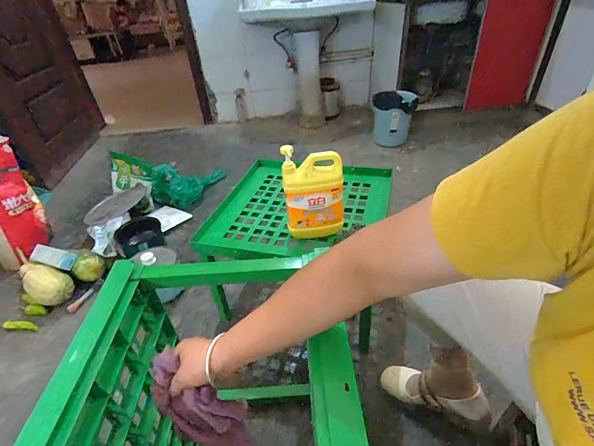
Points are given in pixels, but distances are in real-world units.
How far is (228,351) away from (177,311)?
0.780m

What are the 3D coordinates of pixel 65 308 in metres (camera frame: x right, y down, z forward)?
(-0.826, 0.303, 1.173)

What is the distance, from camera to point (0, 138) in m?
1.230

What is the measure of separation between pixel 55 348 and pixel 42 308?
0.620 ft

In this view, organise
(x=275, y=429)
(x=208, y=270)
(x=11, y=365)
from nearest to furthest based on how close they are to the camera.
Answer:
1. (x=208, y=270)
2. (x=275, y=429)
3. (x=11, y=365)

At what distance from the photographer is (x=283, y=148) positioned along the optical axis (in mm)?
746

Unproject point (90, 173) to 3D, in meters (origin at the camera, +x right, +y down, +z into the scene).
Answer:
(-1.277, -0.304, 2.031)

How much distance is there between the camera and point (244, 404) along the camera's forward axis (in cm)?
80.4

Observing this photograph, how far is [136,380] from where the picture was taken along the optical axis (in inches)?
21.22

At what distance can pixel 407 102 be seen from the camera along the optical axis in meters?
1.898

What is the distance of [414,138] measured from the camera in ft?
6.619

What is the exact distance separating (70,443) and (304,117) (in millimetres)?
2299

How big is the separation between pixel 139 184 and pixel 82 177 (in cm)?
74.5

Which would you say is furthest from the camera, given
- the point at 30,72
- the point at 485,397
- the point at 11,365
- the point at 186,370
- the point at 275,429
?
the point at 30,72

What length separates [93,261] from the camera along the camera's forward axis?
3.980ft

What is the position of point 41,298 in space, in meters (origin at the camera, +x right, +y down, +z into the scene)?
(-0.879, 0.260, 1.132)

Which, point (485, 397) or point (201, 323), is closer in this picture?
point (485, 397)

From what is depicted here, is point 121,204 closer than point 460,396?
No

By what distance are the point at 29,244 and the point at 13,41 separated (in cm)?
119.6

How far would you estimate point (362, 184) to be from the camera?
3.540 ft

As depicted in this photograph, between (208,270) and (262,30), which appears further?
(262,30)

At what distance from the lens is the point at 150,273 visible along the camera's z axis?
1.846 ft

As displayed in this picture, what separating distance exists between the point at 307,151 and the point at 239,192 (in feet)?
4.143
